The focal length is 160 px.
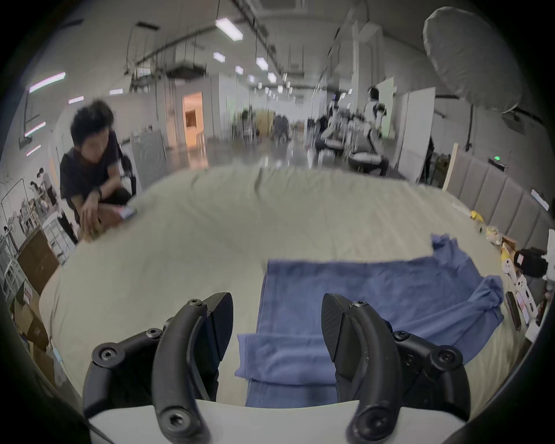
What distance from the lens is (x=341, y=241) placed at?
0.383 m

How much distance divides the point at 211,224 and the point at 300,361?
39.0 cm

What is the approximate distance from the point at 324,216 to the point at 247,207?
0.789 ft

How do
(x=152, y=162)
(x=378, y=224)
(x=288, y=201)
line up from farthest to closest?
(x=152, y=162) → (x=288, y=201) → (x=378, y=224)

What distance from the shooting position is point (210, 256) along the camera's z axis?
0.340m

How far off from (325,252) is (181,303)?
0.311 metres

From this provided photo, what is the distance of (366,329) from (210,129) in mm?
7449

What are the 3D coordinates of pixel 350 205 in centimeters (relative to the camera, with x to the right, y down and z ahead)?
(25.3, -5.9, 53.7)

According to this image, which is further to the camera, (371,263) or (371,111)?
(371,111)

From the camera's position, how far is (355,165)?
98.84 inches

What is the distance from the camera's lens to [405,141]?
2.338 m

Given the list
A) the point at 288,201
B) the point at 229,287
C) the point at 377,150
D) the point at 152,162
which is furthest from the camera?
the point at 377,150

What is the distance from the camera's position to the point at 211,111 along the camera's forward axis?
532.0cm

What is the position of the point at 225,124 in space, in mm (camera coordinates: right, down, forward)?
(-2113, -3964, 5676)

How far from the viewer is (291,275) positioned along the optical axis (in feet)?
0.975

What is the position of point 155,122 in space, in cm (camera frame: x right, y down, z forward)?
(-507.3, -416.9, 477.6)

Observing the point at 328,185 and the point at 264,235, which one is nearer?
the point at 264,235

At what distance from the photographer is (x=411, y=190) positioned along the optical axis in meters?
0.715

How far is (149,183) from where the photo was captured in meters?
1.810

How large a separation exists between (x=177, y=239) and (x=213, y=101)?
23.497 feet

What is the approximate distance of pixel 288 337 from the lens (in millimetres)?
203

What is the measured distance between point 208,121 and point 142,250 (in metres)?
7.168
